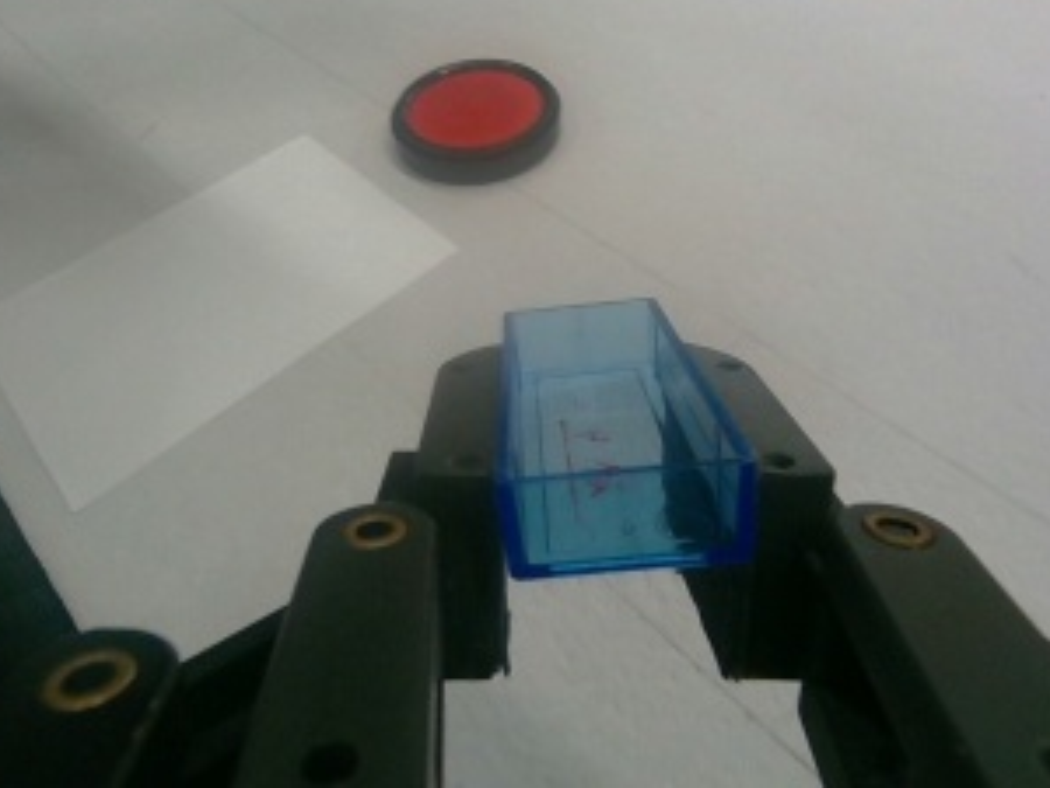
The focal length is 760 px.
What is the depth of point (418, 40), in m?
0.367
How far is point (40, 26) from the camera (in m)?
0.403
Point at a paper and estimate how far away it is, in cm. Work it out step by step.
Pixel: (138, 341)
Edges: (21, 419), (370, 186)
Size in the image = √((370 − 21)² + (419 − 186)²) = 420 px
Actual size ≈ 14.6 cm
Distance from the camera = focal length × actual size ÷ size in the image = 760 × 14.6 ÷ 420 = 26.4 cm
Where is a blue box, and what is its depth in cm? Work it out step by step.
Pixel: (617, 516)
Edges: (501, 445), (735, 428)
Size in the image = √((735 − 501)² + (445 − 428)²) = 235 px
Actual size ≈ 2.5 cm
Distance from the camera = focal length × actual size ÷ size in the image = 760 × 2.5 ÷ 235 = 8.1 cm
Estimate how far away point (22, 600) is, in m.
0.208
